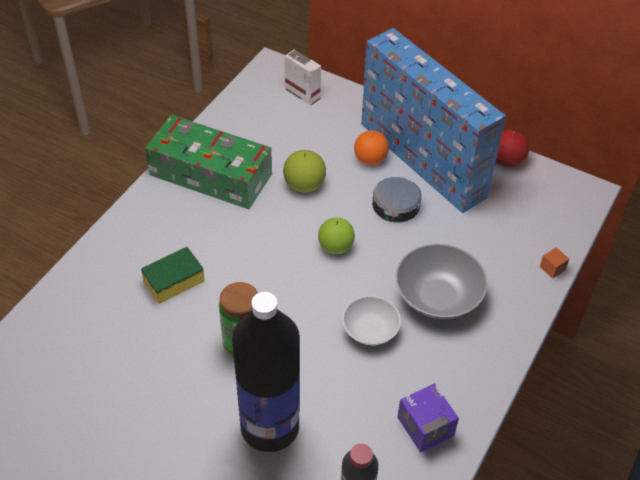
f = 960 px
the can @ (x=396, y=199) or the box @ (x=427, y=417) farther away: can
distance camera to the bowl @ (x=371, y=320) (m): 1.54
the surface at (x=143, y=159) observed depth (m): 2.81
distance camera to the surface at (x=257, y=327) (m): 1.19
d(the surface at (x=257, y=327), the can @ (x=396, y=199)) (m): 0.55
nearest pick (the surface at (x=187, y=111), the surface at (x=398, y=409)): surface at (x=398, y=409)
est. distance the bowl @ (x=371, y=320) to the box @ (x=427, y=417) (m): 0.22
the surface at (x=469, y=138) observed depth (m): 1.57
